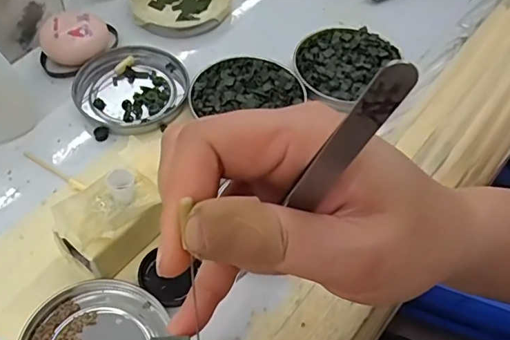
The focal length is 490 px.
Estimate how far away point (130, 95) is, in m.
0.343
